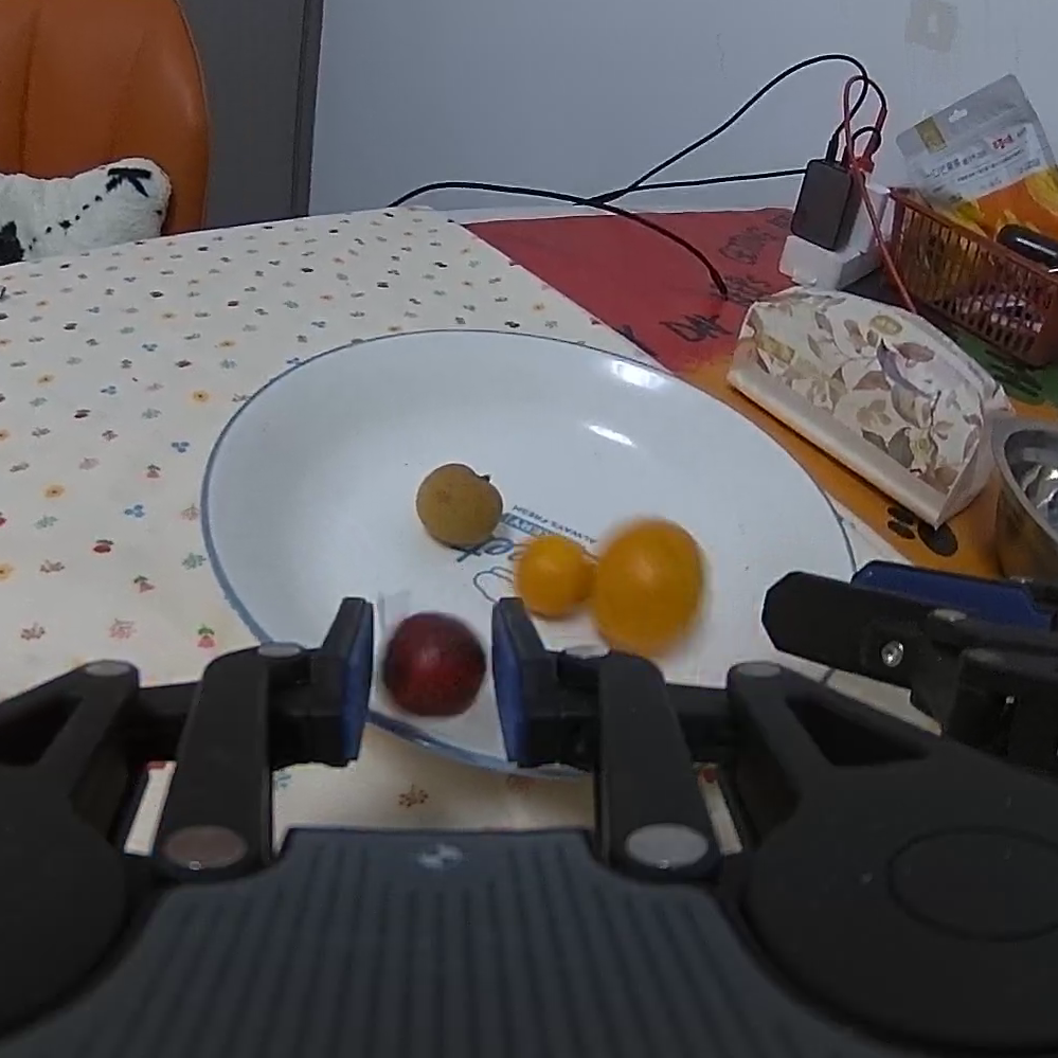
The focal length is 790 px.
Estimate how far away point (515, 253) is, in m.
0.532
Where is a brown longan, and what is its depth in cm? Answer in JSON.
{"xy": [460, 504], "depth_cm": 25.8}
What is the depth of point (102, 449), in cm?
29.7
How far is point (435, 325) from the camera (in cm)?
42.3
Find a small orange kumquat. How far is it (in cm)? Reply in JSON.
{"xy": [553, 576], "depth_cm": 22.7}
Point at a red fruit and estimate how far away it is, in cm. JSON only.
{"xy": [433, 663], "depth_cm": 14.0}
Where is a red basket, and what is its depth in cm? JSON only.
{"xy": [976, 274], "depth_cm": 54.8}
